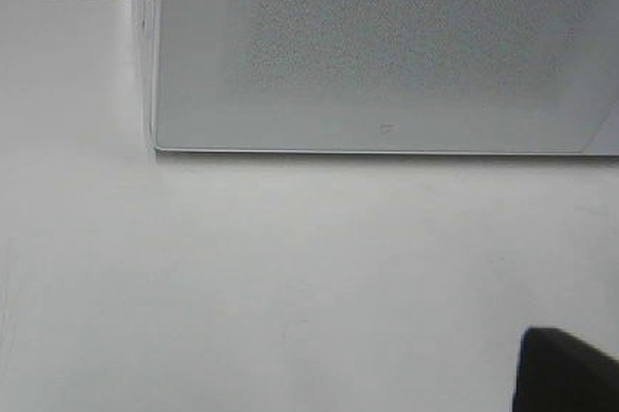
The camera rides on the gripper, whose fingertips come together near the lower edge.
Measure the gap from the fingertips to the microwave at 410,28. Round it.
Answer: About 40 cm from the microwave at 410,28.
